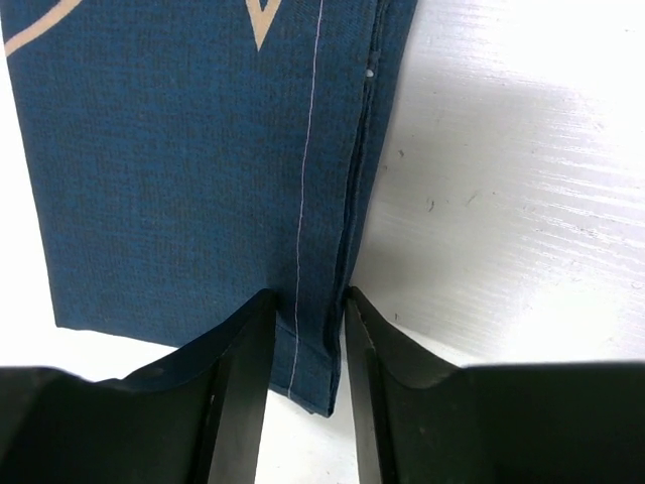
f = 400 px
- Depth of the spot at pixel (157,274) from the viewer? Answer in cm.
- Maybe 16.8cm.
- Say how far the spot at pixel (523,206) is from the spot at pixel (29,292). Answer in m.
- That's roughly 0.289m.
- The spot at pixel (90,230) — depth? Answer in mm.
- It's roughly 169mm from the lens.
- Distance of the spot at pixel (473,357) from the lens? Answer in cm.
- The depth is 13.7cm.
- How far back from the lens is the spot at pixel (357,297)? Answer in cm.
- 12.9cm, roughly.
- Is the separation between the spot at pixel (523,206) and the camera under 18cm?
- yes
